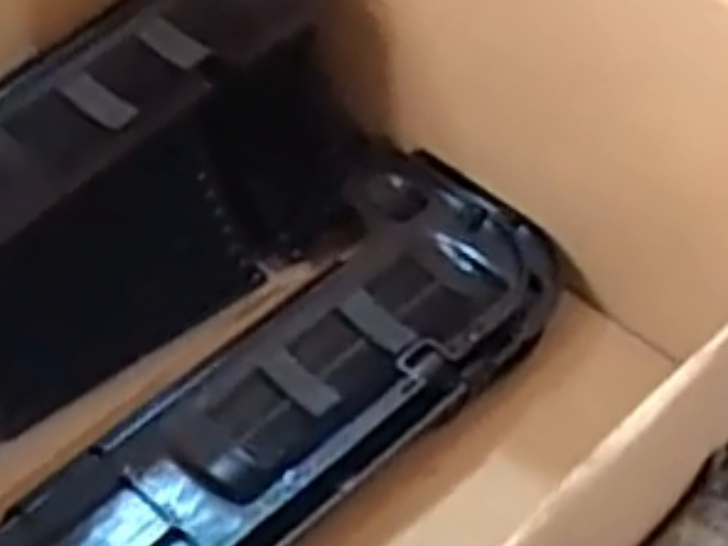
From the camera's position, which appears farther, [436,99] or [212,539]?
[436,99]

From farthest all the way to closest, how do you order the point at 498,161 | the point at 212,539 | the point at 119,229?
the point at 498,161, the point at 119,229, the point at 212,539

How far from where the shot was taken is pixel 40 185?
2.771ft

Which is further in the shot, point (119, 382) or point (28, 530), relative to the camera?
point (119, 382)

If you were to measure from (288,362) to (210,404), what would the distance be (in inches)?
2.32

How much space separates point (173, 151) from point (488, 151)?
9.07 inches

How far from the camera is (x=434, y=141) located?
1.008 m

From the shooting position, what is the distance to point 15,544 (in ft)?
2.681

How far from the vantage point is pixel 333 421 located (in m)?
0.865

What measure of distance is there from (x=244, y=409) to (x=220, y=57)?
22.7 centimetres

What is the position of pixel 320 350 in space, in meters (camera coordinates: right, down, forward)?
(-0.028, 0.051, 0.908)

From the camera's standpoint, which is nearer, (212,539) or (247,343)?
(212,539)

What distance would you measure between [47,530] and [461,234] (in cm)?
34.1

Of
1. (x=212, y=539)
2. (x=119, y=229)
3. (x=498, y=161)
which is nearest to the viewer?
(x=212, y=539)

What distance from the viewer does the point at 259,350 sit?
915 millimetres

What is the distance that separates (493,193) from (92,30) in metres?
0.303

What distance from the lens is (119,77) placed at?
2.980 feet

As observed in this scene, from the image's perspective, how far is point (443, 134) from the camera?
99.9 cm

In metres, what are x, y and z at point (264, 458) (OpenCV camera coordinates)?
(-0.062, 0.116, 0.857)

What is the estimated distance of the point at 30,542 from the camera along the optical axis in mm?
819

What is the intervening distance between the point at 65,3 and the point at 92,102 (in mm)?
132

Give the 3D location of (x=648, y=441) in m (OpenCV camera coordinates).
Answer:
(0.121, 0.072, 0.600)

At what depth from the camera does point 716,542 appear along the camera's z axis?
655 mm
